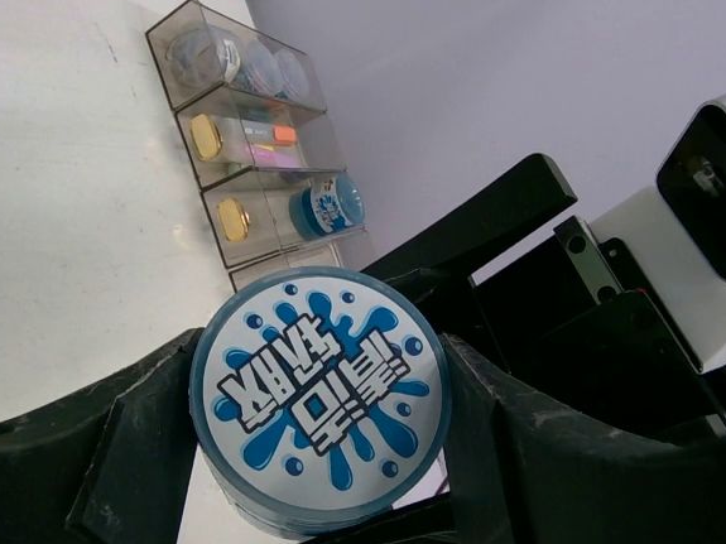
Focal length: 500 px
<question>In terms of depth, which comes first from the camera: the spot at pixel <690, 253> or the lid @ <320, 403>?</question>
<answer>The lid @ <320, 403> is nearer the lens.</answer>
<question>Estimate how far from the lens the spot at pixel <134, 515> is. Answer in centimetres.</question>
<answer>Close to 9 centimetres.</answer>
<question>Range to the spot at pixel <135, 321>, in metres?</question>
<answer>I'd estimate 0.36 metres.</answer>
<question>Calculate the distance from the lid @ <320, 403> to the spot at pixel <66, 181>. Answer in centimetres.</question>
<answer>They're about 32 centimetres apart.</answer>
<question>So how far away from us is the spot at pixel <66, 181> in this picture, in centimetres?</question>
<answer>It's 34 centimetres away.</answer>
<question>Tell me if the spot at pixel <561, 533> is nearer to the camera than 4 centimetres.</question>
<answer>no</answer>
